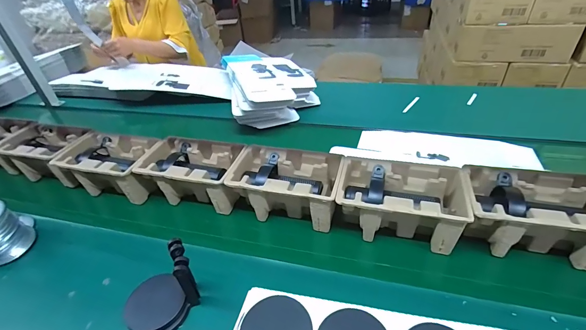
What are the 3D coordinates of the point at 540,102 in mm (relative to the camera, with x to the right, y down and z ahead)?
(799, -202, 978)

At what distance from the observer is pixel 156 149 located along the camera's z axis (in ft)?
2.43

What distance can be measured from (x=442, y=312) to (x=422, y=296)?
3.9 cm

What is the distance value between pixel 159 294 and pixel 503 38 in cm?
178.0

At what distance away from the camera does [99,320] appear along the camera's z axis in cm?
50.1

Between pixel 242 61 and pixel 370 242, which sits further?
pixel 242 61

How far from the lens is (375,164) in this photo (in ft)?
2.02

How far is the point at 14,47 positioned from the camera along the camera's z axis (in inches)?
43.08

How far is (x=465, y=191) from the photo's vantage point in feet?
1.76

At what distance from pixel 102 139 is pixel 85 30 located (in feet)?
2.56

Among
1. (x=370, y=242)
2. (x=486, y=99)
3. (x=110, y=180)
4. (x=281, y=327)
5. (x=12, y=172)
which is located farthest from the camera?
(x=486, y=99)

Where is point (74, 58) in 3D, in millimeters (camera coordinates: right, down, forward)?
(-1173, -573, 1624)

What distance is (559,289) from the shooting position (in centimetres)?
54.2

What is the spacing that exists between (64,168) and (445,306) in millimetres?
870

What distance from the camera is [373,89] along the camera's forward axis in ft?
3.65

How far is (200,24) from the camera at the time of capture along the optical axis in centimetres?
245.2

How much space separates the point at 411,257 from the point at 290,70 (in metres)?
0.83

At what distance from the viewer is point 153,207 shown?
0.73 m

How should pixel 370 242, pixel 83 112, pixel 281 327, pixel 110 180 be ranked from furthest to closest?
1. pixel 83 112
2. pixel 110 180
3. pixel 370 242
4. pixel 281 327

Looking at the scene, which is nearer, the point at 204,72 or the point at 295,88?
the point at 295,88

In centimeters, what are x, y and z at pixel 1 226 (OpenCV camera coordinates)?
(-57.4, 12.1, 59.5)

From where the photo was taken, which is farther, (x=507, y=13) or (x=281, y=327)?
(x=507, y=13)

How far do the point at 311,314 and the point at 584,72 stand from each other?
1881mm
